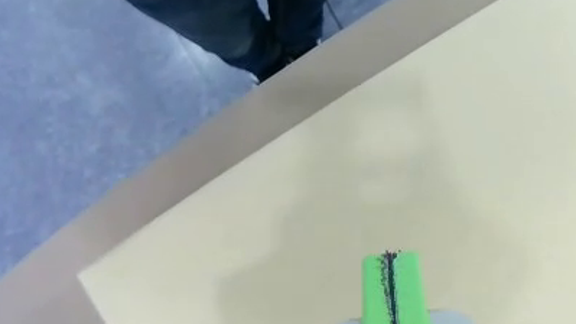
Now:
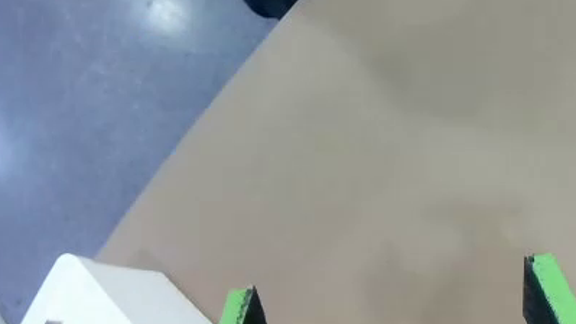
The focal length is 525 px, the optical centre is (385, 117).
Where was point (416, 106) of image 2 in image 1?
hidden
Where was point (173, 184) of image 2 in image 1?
[24, 296]
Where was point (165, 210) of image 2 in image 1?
out of view
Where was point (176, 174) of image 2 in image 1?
[29, 285]
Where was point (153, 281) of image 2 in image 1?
out of view
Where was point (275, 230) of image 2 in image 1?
out of view
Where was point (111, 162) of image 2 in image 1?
out of view
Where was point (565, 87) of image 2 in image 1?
out of view
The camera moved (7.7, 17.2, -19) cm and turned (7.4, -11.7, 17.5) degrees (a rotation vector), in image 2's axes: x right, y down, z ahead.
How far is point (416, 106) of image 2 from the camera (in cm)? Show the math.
In image 1: hidden, so can't triangulate
Depth ≈ 49.9 cm
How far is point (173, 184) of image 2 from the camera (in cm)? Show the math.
In image 1: (24, 296)
Lens distortion: too large to triangulate
Depth ≈ 52.4 cm
